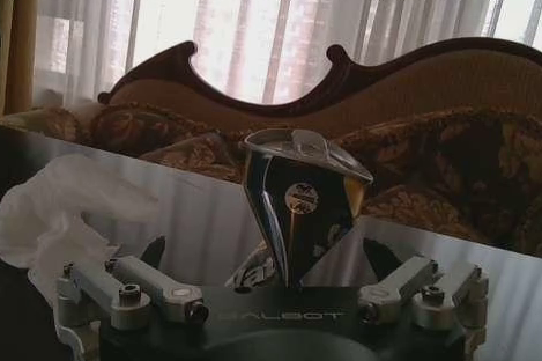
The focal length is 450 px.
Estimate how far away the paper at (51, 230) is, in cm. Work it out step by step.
Physical size ≈ 7.0 cm
Edges: (11, 265), (117, 174)
Size in the image = √((117 - 11)² + (265 - 174)²) = 140 px
Depth = focal length · physical size / size in the image = 450 · 7.0 / 140 = 22.5 cm
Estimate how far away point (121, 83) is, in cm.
174.7
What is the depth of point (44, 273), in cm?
22.1
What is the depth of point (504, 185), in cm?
120.5
